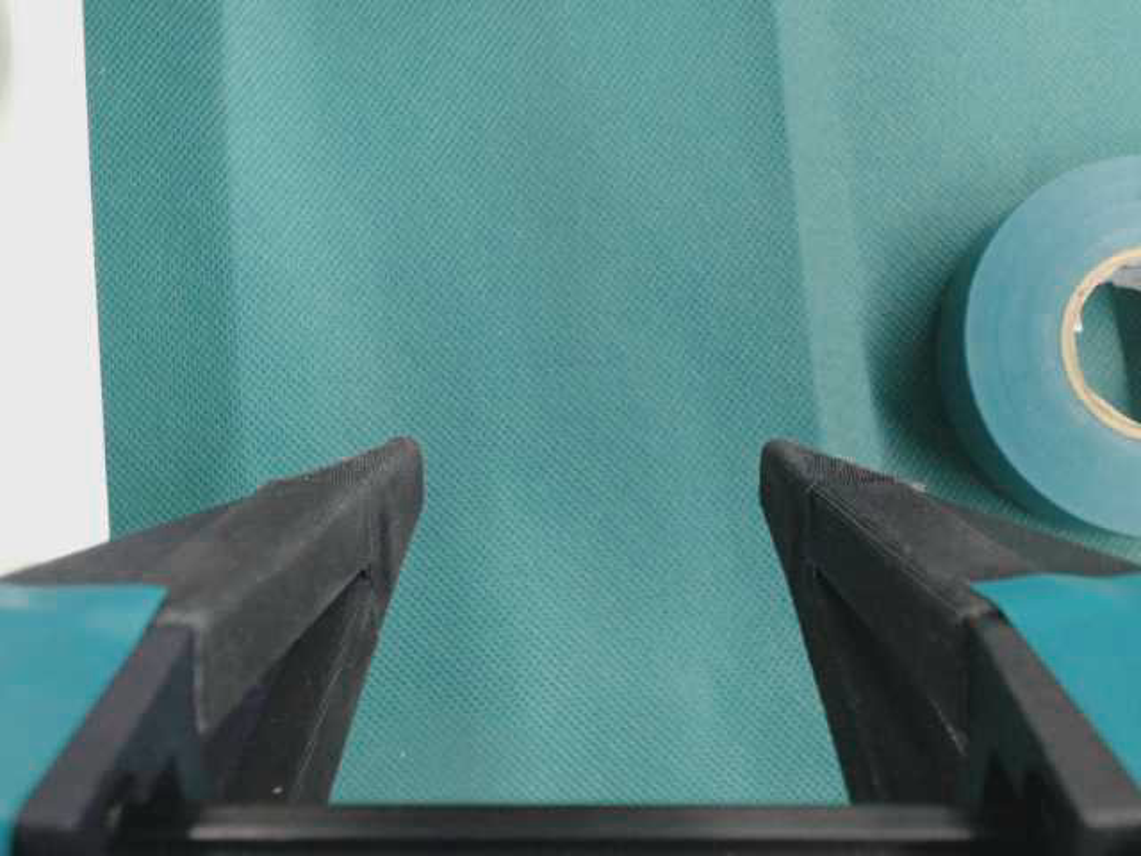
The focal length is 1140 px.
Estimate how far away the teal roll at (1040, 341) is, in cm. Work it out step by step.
Actual size ≈ 6.1 cm
Opposite edges: (1040, 188), (1040, 514)
Apparent size = 514 − 188 = 326 px
Distance = focal length × actual size / apparent size = 1140 × 6.1 / 326 = 21.3 cm
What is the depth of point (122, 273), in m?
0.23
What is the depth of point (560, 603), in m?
0.22
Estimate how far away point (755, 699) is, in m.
0.22
